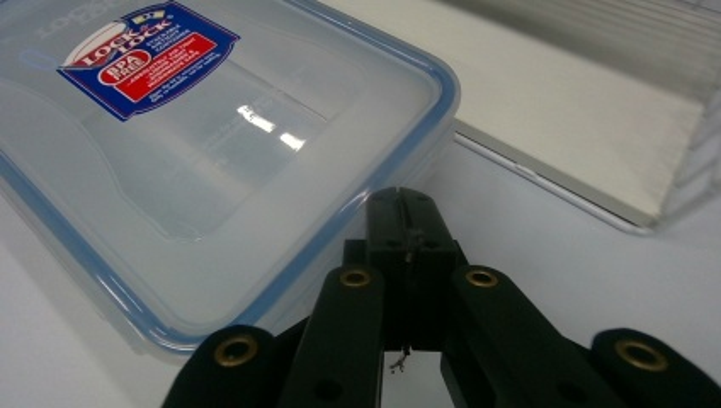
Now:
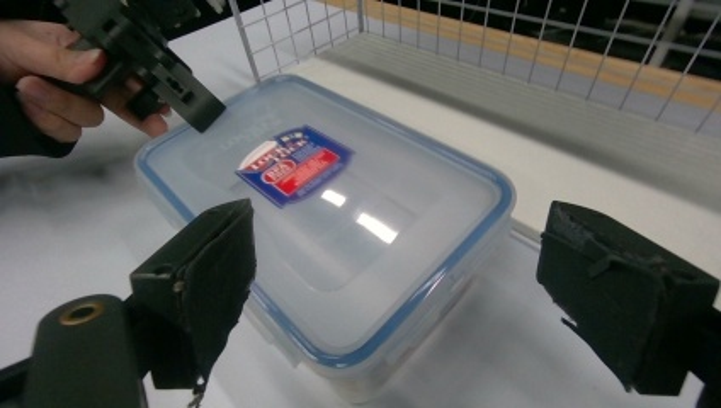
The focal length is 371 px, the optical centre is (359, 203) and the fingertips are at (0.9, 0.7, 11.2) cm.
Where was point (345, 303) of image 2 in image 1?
[220, 253]
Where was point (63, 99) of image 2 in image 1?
out of view
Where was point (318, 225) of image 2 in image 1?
[182, 141]
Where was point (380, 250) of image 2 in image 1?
[275, 170]
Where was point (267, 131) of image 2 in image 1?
[113, 9]
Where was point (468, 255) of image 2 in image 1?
[401, 168]
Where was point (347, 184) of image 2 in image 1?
[228, 81]
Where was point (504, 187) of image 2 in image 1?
[444, 80]
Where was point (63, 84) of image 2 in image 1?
out of view
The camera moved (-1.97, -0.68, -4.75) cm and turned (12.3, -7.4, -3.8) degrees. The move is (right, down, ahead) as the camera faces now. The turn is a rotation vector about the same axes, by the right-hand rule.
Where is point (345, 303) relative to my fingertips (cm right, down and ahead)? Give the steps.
In image 1: (220, 253)
Lens distortion: small
Corrected for the turn = (220, 253) rotated by (-12.3, 7.4, 3.8) degrees = (261, 326)
Disparity in x = 261 - 345 = -84 px
Pixels from centre = 261 - 359 = -98 px
Depth = (focal length * move right - pixels from centre * move ahead) / disparity = (371 * (-1.97) - (-98) * (-4.75)) / (-84) = (-730.87 - 465.5) / (-84) = -1196.37 / (-84) = 14.2 cm
Right of the camera = (x - centre x) * depth / focal length = (345 - 359) * 14.2 / 371 = -0.5 cm
Down from the camera = (y - centre y) * depth / focal length = (303 - 203) * 14.2 / 371 = 3.8 cm
From the fingertips = (right, down, depth) - fingertips = (-0.5, 3.8, 14.2) - (0.9, 0.7, 11.2) = (-1.4, 3.1, 3.0) cm
If I closed now, would that point be between the fingertips? no
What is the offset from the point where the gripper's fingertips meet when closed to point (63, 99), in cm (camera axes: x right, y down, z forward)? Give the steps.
In image 1: out of view, so can't triangulate
Depth by eye: about 24.3 cm
Right of the camera: about -19.6 cm
Down from the camera: about -6.9 cm
From the fingertips = (right, down, depth) - fingertips = (-19.6, -6.9, 24.3) - (0.9, 0.7, 11.2) = (-20.5, -7.6, 13.1) cm
If I closed now, would that point be between the fingertips? no
